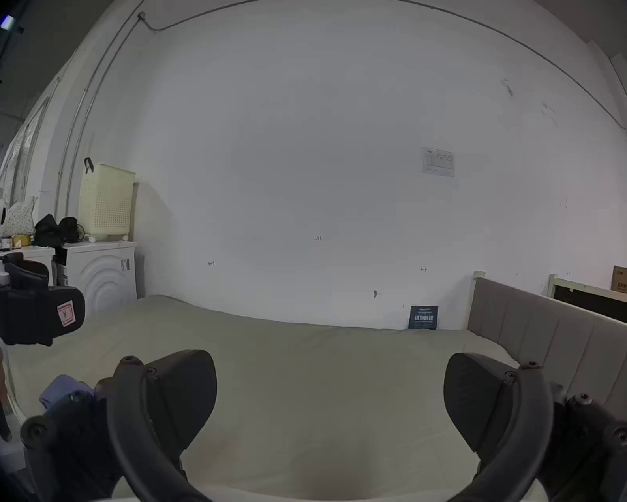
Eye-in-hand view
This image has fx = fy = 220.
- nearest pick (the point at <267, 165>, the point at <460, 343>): The point at <460, 343>
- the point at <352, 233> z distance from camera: 1190 mm
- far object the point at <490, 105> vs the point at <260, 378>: The point at <490, 105>
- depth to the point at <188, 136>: 1259 mm
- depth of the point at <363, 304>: 1203 mm
